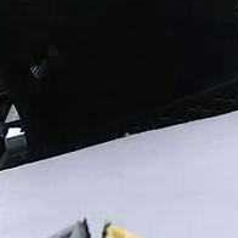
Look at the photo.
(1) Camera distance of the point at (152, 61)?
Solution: Around 0.596 meters.
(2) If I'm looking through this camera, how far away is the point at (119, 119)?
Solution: Estimated at 0.637 meters.
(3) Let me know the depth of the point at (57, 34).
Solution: Roughly 0.558 meters from the viewpoint.
